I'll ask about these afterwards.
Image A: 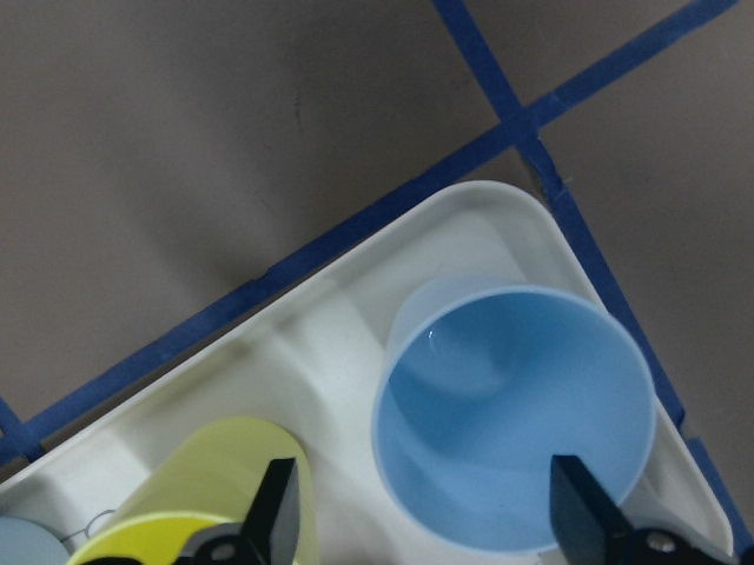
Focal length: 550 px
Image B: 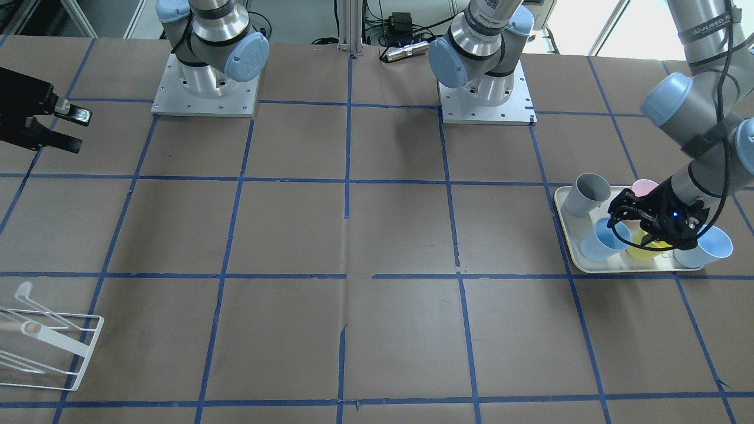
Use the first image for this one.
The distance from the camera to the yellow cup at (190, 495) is 6.1 inches.
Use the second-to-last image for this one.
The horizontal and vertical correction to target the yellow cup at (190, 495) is 2.6 inches to the left and 0.1 inches down.
